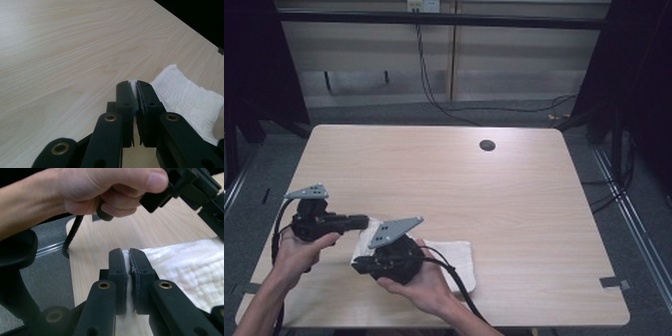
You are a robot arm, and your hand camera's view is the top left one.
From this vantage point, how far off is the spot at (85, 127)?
Approximately 19.6 centimeters.

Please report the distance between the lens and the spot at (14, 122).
Approximately 17.3 centimeters.

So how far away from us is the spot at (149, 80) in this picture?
Approximately 29.0 centimeters.

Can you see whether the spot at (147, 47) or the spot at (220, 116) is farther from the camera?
The spot at (147, 47).

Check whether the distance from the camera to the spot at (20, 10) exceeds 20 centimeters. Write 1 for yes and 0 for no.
1

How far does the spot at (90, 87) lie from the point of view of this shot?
Approximately 23.5 centimeters.

